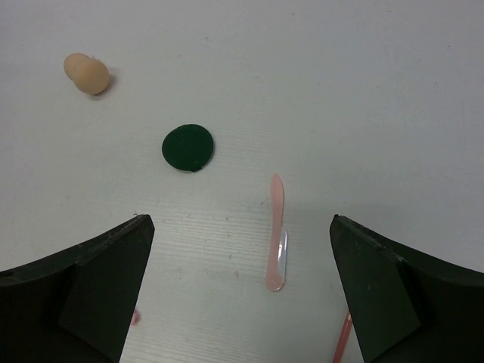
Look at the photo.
(1) If the gripper needs to reach the dark-green round compact, does it go left or right from the camera's viewpoint?
Solution: left
(2) As the camera sees it, are both 'the gripper isn't left of the dark-green round compact' and 'the dark-green round compact isn't right of the gripper' true?
Solution: yes
(3) In a 1x2 grid whose cells are indexed by decreasing x, which cell contains the beige sponge, column 0 or column 1?
Solution: column 1
(4) If the picture were flipped upside down, would the beige sponge be above the dark-green round compact?
Solution: no
